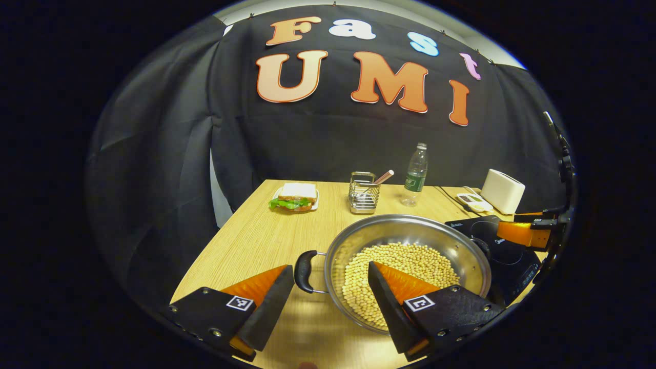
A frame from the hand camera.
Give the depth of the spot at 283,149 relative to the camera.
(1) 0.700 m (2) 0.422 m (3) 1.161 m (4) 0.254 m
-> (1)
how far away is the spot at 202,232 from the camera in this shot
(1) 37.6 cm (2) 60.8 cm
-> (2)
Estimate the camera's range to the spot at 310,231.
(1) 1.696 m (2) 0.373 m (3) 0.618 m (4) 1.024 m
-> (2)
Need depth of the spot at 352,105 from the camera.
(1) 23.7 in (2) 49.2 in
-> (1)
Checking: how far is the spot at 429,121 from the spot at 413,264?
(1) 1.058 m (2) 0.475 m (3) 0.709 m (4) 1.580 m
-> (3)
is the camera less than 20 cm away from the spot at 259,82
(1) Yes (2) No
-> (2)
